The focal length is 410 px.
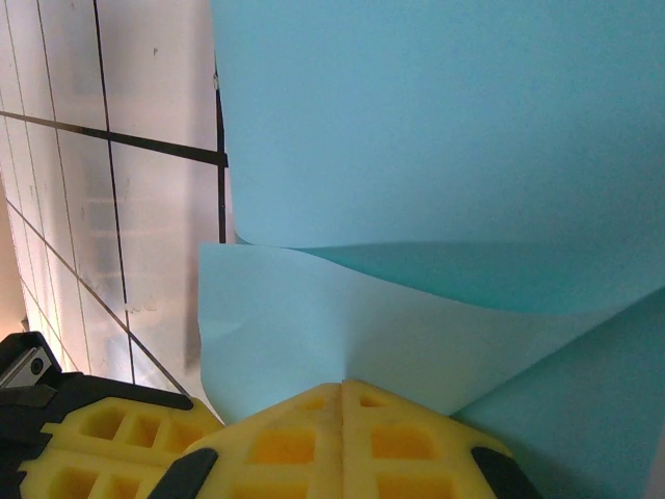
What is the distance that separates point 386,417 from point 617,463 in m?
0.034

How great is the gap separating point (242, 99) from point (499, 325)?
0.264ft

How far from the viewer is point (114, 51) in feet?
0.535

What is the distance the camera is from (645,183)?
0.048 m

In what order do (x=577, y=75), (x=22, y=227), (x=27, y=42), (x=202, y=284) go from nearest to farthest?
(x=577, y=75) < (x=202, y=284) < (x=27, y=42) < (x=22, y=227)

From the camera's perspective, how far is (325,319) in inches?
3.70

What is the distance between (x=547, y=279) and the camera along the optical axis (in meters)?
0.059

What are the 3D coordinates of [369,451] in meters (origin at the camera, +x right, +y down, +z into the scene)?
(0.006, 0.031, 0.063)

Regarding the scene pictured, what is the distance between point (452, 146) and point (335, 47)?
0.106 feet

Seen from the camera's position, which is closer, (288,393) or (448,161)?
(448,161)

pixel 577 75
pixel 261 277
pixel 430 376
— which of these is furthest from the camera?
pixel 261 277

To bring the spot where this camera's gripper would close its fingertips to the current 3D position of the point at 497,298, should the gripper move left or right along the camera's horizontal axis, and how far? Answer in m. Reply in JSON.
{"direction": "right", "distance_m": 0.024}

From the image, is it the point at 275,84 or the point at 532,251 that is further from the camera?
the point at 275,84

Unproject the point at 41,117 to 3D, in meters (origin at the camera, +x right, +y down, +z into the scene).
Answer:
(-0.200, -0.093, 0.279)

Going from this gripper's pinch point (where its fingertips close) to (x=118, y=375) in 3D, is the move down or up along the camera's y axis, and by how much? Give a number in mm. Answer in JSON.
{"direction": "down", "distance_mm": 40}

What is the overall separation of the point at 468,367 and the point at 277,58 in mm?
75

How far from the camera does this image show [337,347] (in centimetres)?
9.3

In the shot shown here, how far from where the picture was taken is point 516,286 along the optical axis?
2.46 inches

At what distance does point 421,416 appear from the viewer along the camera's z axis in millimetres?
73

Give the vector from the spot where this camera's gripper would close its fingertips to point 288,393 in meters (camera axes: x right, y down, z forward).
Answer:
(-0.014, 0.004, 0.018)

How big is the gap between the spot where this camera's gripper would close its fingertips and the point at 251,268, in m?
0.043

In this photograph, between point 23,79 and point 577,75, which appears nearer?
point 577,75

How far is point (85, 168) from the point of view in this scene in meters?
0.222

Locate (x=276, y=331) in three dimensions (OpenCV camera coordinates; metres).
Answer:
(-0.015, 0.021, 0.109)

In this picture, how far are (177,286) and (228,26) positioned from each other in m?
0.095

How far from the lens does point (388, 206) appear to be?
7.7 centimetres

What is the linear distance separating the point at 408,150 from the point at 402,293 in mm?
26
